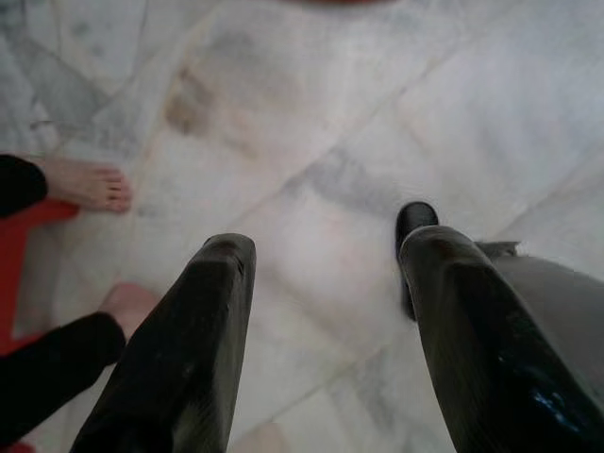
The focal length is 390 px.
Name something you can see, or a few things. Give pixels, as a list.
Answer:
- black trouser leg [47, 368]

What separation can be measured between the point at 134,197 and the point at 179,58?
0.875ft

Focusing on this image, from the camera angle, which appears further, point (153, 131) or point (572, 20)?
point (153, 131)

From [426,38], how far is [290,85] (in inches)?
9.10

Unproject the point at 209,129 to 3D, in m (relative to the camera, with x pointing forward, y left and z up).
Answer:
(0.683, 0.167, 0.170)

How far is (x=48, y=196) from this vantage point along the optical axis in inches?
25.39

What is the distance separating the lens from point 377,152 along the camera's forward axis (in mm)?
629

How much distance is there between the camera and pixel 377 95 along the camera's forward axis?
0.625 metres

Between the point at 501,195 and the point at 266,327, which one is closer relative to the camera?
the point at 501,195

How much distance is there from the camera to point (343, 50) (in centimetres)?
63.2

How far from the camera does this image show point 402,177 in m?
0.625

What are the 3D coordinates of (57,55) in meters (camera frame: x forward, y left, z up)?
(0.733, 0.471, 0.325)

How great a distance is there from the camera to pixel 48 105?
74.2 cm

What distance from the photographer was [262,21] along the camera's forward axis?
0.654m

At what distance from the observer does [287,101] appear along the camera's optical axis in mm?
654

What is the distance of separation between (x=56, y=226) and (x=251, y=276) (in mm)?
853

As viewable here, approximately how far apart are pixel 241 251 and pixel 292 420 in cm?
68.4
